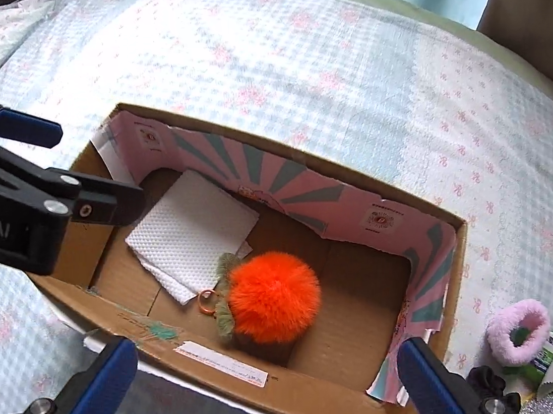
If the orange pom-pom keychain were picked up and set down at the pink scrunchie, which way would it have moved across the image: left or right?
right
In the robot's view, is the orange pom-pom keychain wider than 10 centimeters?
no
